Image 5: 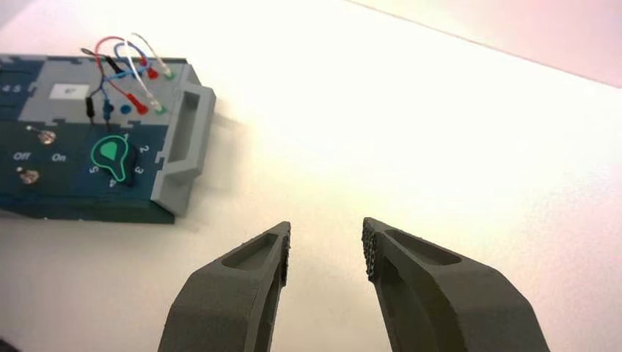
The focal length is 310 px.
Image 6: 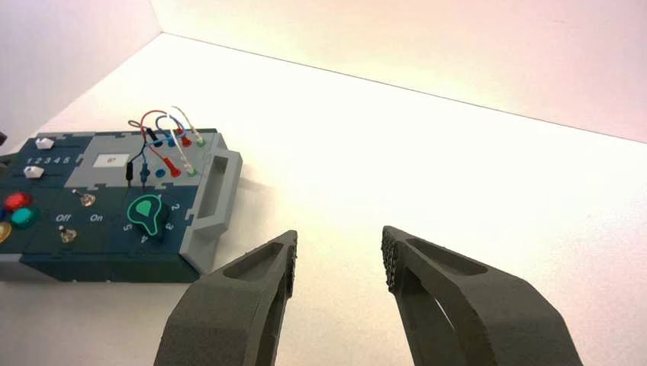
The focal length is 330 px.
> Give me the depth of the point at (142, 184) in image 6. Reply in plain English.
Relative to the camera, the point at (142, 184) in image 6 sits at a depth of 17.6 inches.
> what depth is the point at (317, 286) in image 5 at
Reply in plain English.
Along the camera's viewing axis, the point at (317, 286) in image 5 is 15.7 inches out.
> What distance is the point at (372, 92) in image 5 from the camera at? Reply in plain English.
From the lens, the point at (372, 92) in image 5 is about 20.1 inches away.
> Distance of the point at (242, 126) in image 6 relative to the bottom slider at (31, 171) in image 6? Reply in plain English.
The segment joining the bottom slider at (31, 171) in image 6 and the point at (242, 126) in image 6 has a length of 12.8 inches.
